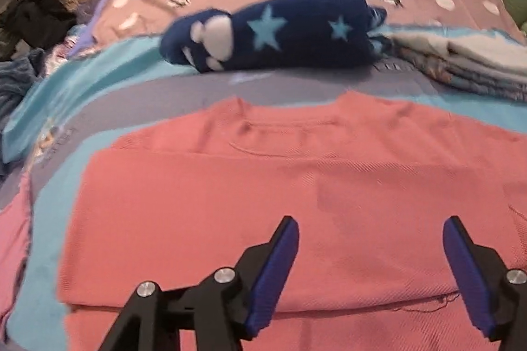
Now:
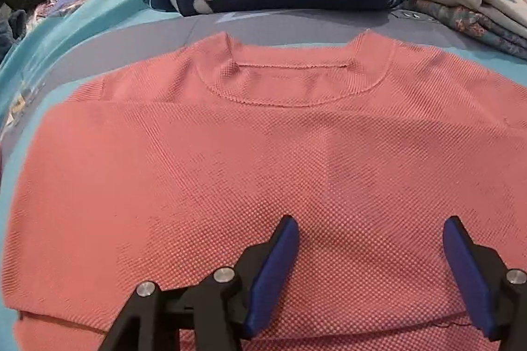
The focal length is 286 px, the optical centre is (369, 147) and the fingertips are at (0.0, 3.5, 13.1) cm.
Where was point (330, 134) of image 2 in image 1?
[319, 175]
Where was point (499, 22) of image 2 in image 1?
[467, 68]
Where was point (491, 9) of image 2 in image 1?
[457, 56]
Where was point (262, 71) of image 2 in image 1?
[267, 128]
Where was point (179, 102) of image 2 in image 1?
[206, 153]
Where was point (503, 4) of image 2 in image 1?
[469, 50]
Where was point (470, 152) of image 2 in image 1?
[428, 185]
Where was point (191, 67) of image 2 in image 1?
[213, 126]
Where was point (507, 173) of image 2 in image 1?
[458, 199]
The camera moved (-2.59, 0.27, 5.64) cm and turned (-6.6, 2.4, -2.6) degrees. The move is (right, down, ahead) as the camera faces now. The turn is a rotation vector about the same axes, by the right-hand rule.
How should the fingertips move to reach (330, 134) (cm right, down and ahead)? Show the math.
In image 1: (319, 175)
Lens distortion: small
Without the rotation = (319, 175) rotated by (6.6, -2.4, 2.6) degrees = (306, 139)
Shift in x = 306 - 330 = -24 px
Pixels from centre = 306 - 369 = -63 px
Depth = (focal length * move right - pixels from centre * move ahead) / shift = (286 * (-2.59) - (-63) * 5.64) / (-24) = (-740.74 - (-355.32)) / (-24) = -385.42 / (-24) = 16.1 cm
Right of the camera = (x - centre x) * depth / focal length = (330 - 369) * 16.1 / 286 = -2.2 cm
Down from the camera = (y - centre y) * depth / focal length = (134 - 147) * 16.1 / 286 = -0.7 cm
From the fingertips = (right, down, depth) - fingertips = (-2.2, -0.7, 16.1) - (0.0, 3.5, 13.1) = (-2.2, -4.2, 3.0) cm
If I closed now, would that point be between the fingertips? no
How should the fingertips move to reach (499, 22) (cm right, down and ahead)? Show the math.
In image 1: (467, 68)
Lens distortion: too large to triangulate
Depth ~ 25.5 cm
Right of the camera ~ 13.6 cm
Down from the camera ~ -13.0 cm
From the fingertips = (right, down, depth) - fingertips = (13.6, -13.0, 25.5) - (0.0, 3.5, 13.1) = (13.6, -16.5, 12.4) cm
If I closed now, would that point be between the fingertips? no
